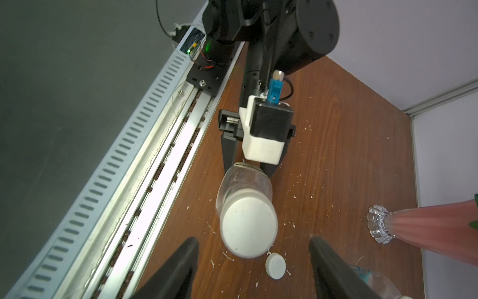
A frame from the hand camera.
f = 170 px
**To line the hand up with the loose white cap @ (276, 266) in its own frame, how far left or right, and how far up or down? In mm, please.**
Right by 56 millimeters / down by 256 millimeters.

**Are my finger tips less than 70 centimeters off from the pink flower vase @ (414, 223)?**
Yes.

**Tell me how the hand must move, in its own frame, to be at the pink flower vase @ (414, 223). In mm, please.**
Right by 351 millimeters / down by 197 millimeters / forward by 193 millimeters.

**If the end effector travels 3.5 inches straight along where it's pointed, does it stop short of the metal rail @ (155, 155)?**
Yes.

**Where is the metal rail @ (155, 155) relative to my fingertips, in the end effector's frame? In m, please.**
Left by 0.17 meters / down by 0.06 meters / forward by 0.21 meters.

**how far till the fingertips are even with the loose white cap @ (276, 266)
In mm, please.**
143 millimeters.

